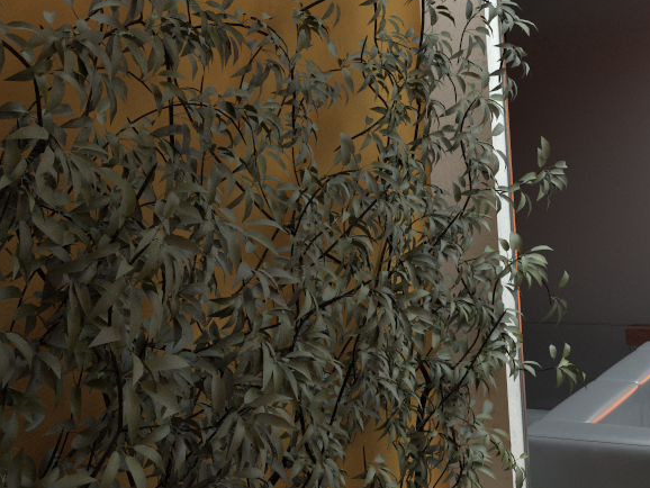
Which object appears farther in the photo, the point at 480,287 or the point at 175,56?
the point at 480,287

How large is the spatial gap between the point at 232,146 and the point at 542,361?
510 cm

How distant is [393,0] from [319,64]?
539mm

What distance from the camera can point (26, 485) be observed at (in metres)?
1.75

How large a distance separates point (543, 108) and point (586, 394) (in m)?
2.66

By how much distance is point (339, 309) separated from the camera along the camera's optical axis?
2.25 meters

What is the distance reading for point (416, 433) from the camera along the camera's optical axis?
9.75 ft

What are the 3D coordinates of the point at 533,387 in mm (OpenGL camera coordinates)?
(1440, -988, -6871)

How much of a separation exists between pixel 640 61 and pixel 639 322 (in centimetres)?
169

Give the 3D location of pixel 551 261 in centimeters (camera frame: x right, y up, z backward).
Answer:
(153, -12, -669)

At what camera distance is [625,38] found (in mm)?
6247

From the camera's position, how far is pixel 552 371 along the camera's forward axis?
6782 mm

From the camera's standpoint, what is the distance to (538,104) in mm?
6620

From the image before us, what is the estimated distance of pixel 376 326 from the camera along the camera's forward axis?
2253 mm

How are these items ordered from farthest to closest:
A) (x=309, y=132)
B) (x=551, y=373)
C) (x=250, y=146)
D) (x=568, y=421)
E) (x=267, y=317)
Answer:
(x=551, y=373) > (x=568, y=421) > (x=309, y=132) > (x=250, y=146) > (x=267, y=317)

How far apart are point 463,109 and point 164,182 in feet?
4.61

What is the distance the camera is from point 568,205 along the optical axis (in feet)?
21.6

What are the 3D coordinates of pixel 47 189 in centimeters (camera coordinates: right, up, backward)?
(-46, 9, -171)

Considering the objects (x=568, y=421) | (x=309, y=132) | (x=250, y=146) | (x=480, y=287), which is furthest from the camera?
(x=568, y=421)

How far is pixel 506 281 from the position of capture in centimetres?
350

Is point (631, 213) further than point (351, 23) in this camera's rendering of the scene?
Yes

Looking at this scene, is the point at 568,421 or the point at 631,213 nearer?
the point at 568,421

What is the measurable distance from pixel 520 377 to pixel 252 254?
4.40 ft
